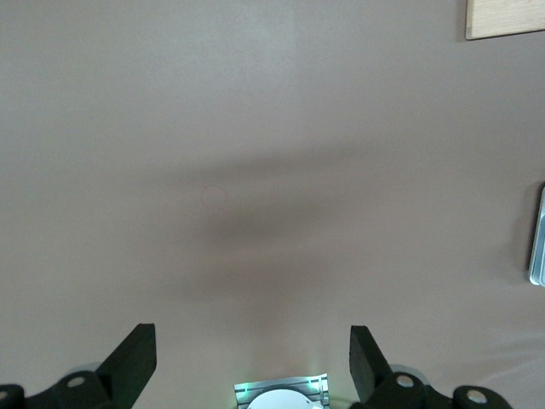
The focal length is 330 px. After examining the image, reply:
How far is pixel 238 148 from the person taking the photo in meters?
0.521

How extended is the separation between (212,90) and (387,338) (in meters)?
0.571

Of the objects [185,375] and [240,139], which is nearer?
[240,139]

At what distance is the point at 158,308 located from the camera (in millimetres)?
611

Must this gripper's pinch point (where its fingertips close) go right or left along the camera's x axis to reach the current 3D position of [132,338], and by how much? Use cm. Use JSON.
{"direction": "left", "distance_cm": 4.8}

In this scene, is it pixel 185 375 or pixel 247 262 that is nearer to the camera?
pixel 247 262

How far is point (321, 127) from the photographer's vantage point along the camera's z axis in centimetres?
51.6

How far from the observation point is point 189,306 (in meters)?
0.613

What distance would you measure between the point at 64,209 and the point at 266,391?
530 millimetres

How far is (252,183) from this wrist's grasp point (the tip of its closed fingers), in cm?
39.1

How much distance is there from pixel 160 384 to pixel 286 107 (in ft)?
1.963

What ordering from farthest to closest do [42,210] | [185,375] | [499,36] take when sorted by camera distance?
[185,375] > [42,210] > [499,36]

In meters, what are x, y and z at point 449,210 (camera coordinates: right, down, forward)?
(0.305, 0.005, 0.576)

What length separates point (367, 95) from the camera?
50.4 cm

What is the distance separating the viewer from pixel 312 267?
1.964 ft

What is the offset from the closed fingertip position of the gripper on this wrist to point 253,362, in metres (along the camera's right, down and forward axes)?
(-0.034, 0.250, 0.501)

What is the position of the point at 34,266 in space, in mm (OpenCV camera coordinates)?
(-418, 101, 568)

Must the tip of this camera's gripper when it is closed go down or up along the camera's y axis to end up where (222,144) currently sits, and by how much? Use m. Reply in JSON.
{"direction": "up", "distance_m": 0.162}

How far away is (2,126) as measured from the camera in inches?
19.27

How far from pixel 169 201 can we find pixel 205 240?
90mm

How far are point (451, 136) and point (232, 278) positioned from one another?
44.2 cm

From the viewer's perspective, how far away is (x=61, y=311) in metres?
0.602

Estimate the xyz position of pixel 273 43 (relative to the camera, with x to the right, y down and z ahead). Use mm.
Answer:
(-2, -237, 472)

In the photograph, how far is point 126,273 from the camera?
582 mm

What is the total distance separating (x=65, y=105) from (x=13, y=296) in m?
0.364

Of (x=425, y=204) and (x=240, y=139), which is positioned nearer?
(x=240, y=139)

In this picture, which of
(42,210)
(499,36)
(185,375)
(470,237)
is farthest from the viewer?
(185,375)
